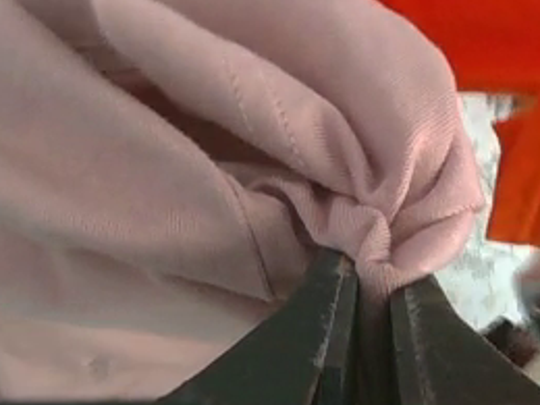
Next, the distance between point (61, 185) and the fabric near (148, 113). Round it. Approx. 1 inch.
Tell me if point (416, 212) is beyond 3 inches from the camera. Yep.
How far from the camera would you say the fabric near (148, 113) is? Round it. Approx. 7 inches.
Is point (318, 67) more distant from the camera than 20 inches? Nope.
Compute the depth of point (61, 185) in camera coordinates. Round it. Approx. 7 inches.
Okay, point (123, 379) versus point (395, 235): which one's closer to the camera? Point (395, 235).
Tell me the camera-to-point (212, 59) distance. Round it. Approx. 6 inches.
